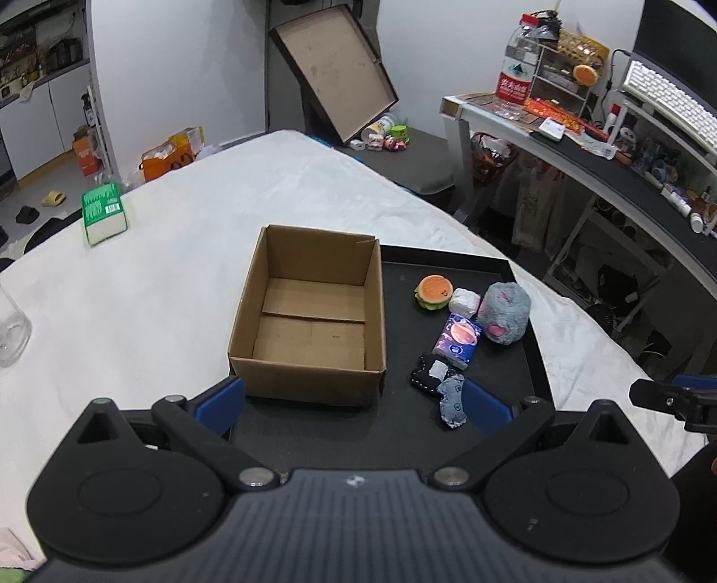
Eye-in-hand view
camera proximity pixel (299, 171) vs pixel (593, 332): Pixel (593, 332)
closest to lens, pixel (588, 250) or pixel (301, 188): Pixel (301, 188)
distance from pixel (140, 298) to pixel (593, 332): 30.2 in
